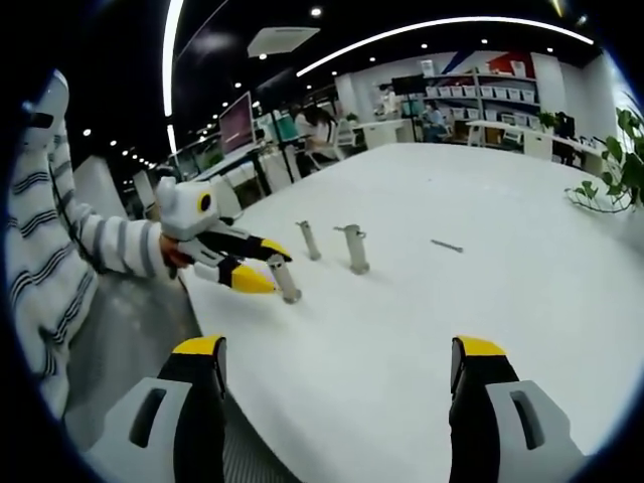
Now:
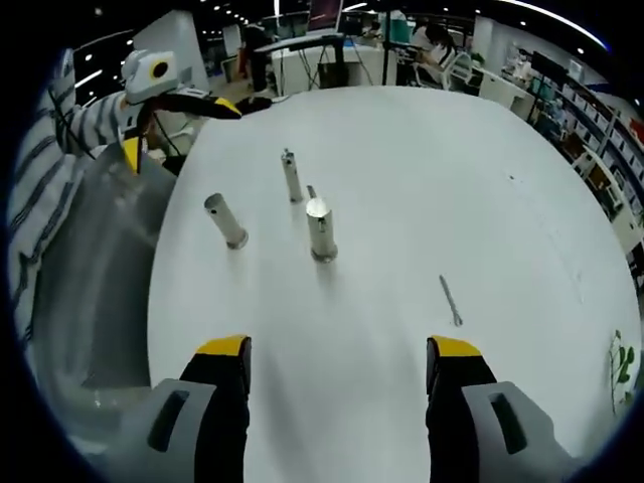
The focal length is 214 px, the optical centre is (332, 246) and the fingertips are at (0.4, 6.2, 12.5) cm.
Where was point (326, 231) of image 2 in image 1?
[362, 237]
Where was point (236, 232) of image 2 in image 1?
[292, 291]
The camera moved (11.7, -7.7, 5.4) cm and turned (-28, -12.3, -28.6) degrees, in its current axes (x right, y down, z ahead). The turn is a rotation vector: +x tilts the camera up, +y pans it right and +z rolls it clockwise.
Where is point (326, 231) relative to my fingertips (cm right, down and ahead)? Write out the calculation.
Match in image 1: (362, 237)
Lens distortion: small
Without the rotation = (362, 237) rotated by (28, 12.3, 28.6) degrees = (448, 154)
Shift in x = 448 − 326 = 122 px
Pixels from centre = 448 − 332 = 116 px
Depth = (focal length × move right − pixels from centre × move ahead) ÷ shift = (214 × 11.7 − 116 × 5.4) ÷ 122 = (2503.8 − 626.4) ÷ 122 = 1877.4 ÷ 122 = 15.4 cm
Right of the camera = (x − centre x) × depth ÷ focal length = (326 − 332) × 15.4 ÷ 214 = -0.4 cm
Down from the camera = (y − centre y) × depth ÷ focal length = (231 − 246) × 15.4 ÷ 214 = -1.1 cm
Offset = (right, down, depth) − fingertips = (-0.4, -1.1, 15.4) − (0.4, 6.2, 12.5) = (-0.8, -7.3, 2.9) cm
Would closing now pinch that exact spot? no
